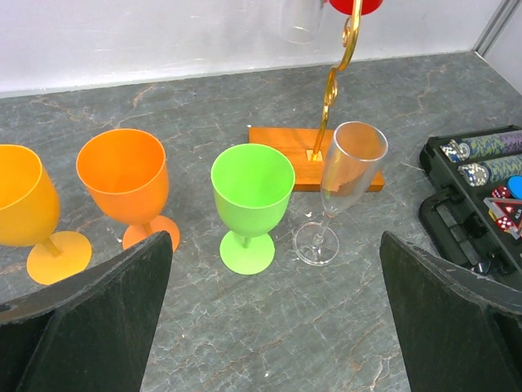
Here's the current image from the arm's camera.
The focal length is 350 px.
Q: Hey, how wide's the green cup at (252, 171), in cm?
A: Probably around 7 cm.
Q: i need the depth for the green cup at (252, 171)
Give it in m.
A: I'd say 0.40 m.
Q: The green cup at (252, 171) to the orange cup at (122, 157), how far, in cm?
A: Best guess: 14 cm.
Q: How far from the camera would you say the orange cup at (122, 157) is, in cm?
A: Around 38 cm.
